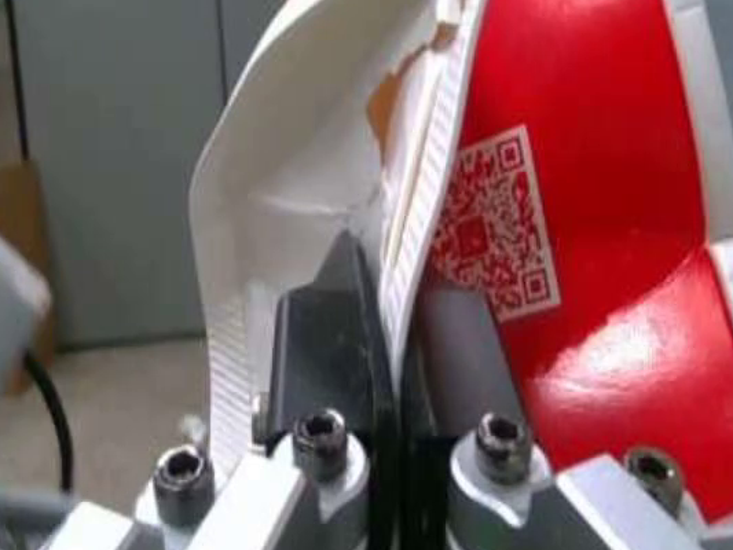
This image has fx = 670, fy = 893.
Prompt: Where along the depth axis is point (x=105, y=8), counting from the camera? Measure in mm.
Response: 1750 millimeters

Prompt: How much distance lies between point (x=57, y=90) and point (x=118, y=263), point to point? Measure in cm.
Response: 39.5 centimeters

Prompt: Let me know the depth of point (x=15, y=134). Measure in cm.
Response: 176.7 centimeters

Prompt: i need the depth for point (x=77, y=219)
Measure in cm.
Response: 183.3 centimeters

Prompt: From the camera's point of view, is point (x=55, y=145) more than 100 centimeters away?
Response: Yes

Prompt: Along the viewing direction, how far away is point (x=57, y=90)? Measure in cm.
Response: 176.4 centimeters

